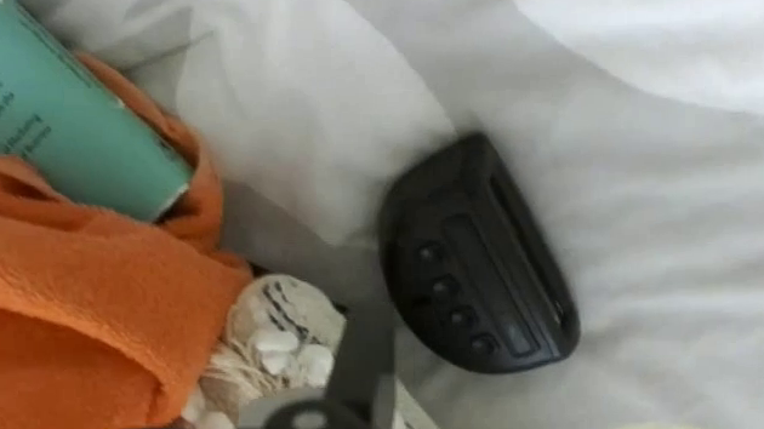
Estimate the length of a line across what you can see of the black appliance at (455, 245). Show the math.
Actual size ≈ 9.5 cm
Edges: (415, 164), (519, 371)
Apparent size = sqrt((519 - 415)^2 + (371 - 164)^2) = 232 px
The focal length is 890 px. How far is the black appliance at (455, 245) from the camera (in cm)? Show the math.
Distance = focal length * actual size / apparent size = 890 * 9.5 / 232 = 36.4 cm
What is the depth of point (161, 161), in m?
0.331
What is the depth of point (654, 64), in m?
0.352
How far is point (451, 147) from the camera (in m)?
0.358
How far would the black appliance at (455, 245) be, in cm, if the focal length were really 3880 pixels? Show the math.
Distance = focal length * actual size / apparent size = 3880 * 9.5 / 232 = 158.9 cm
